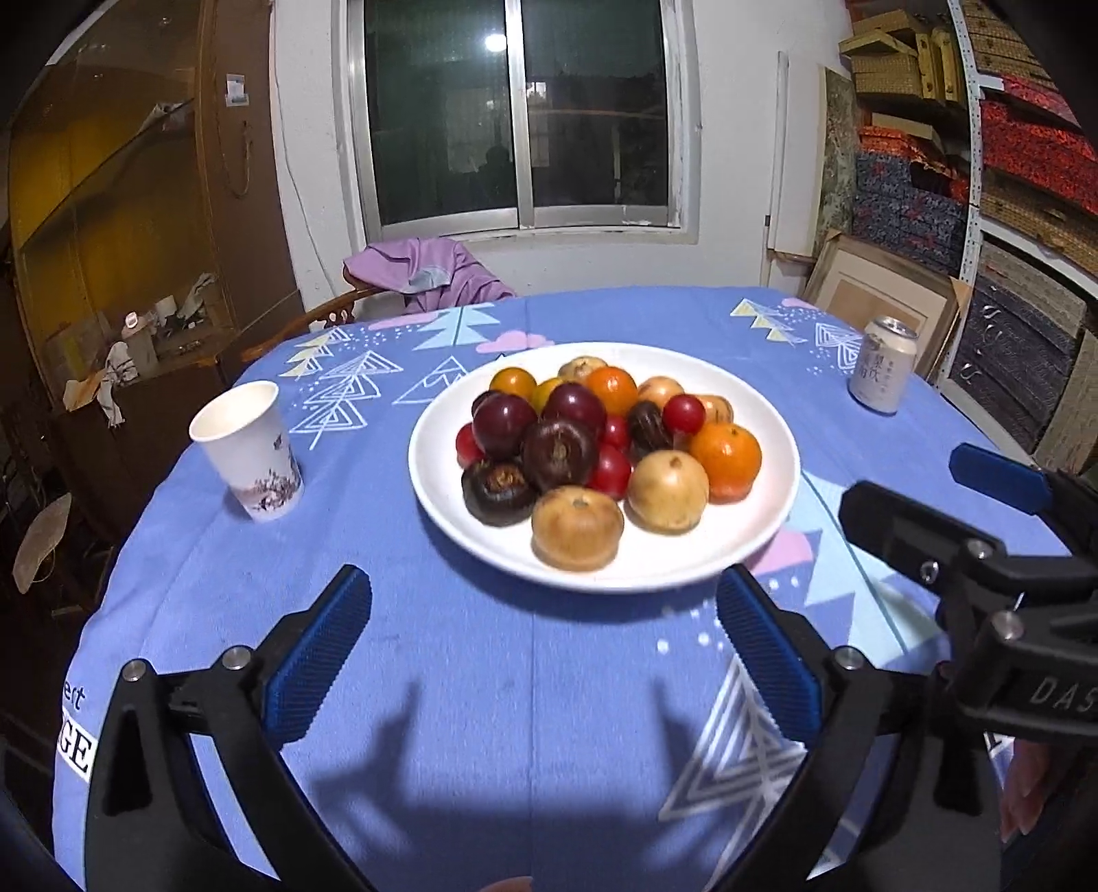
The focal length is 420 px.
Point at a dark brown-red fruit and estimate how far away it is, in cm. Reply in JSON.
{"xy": [558, 447], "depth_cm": 22.8}
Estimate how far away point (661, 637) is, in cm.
18.8
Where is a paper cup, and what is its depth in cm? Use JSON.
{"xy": [238, 429], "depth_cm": 21.0}
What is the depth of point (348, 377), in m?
0.431
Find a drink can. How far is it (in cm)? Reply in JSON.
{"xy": [886, 357], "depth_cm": 30.1}
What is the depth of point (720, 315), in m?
0.520
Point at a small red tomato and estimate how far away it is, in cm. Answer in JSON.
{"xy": [684, 413], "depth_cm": 24.9}
